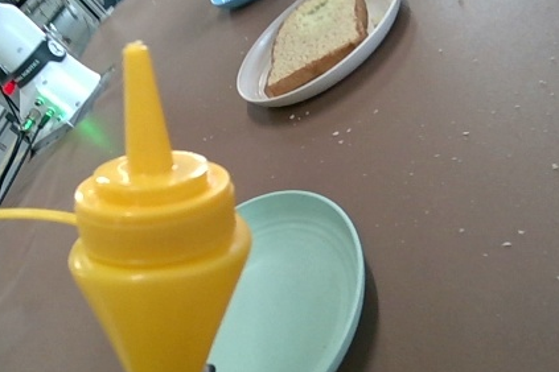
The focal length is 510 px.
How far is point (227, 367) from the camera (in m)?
0.349
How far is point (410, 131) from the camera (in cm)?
38.6
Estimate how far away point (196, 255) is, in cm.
11.3
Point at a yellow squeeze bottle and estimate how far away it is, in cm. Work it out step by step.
Pixel: (157, 256)
Edges: (69, 262), (227, 301)
Apparent size = √((227 - 69)² + (301 - 262)²) = 163 px
True size ≈ 3.7 cm
Distance = focal length · true size / apparent size = 510 · 3.7 / 163 = 11.6 cm
